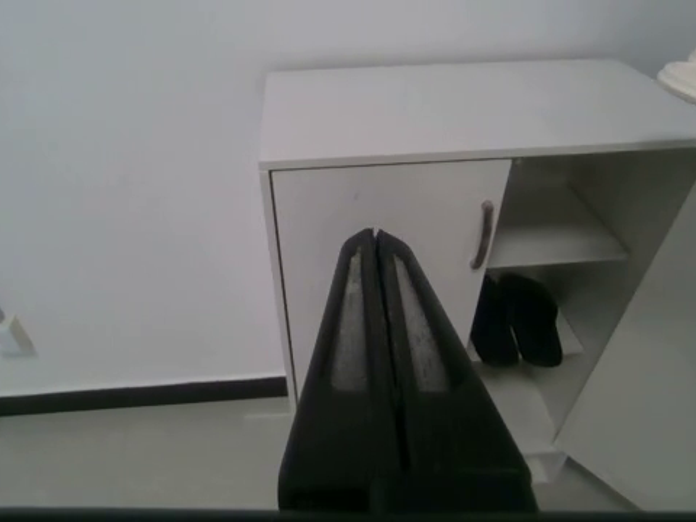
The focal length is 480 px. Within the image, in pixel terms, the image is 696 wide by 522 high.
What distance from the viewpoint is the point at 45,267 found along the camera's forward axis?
32.86 inches

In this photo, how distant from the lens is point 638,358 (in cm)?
69.6

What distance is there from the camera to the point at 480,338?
81.6cm

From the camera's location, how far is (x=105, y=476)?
3.253ft

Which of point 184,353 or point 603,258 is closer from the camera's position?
point 603,258

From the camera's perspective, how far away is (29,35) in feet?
1.993

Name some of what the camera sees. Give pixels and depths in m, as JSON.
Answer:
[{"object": "door", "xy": [686, 334], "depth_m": 0.630}]

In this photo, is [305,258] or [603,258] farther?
[603,258]

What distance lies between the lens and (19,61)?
62.4 centimetres

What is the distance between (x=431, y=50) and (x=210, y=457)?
90.7 cm

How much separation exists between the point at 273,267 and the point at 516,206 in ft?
1.434

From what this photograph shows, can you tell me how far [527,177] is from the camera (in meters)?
0.828

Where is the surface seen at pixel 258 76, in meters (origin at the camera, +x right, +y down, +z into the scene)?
(-0.126, -0.260, 0.671)

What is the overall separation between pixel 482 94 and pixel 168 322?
2.371 ft

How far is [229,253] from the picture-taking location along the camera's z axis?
0.860 metres

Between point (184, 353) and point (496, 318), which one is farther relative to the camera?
point (184, 353)

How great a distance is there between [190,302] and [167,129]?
14.05 inches

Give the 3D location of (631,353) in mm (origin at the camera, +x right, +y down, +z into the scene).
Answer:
(411, 134, 698)
